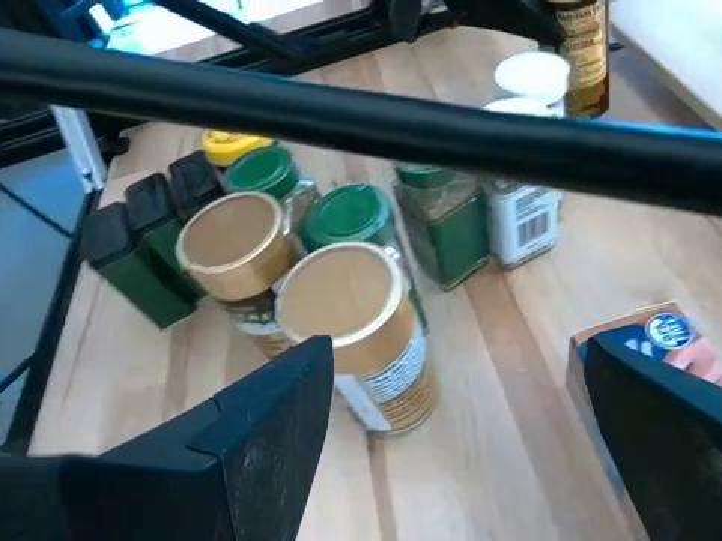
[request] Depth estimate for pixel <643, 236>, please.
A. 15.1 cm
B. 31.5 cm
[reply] B.
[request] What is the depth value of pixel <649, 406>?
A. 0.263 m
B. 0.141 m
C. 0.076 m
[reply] C.
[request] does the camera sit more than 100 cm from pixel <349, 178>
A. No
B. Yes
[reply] A.
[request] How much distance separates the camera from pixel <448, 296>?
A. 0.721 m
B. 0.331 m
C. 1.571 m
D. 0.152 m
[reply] B.
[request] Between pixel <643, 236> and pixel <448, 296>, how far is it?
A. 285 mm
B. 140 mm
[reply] B.
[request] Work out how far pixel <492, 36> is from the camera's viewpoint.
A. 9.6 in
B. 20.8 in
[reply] B.
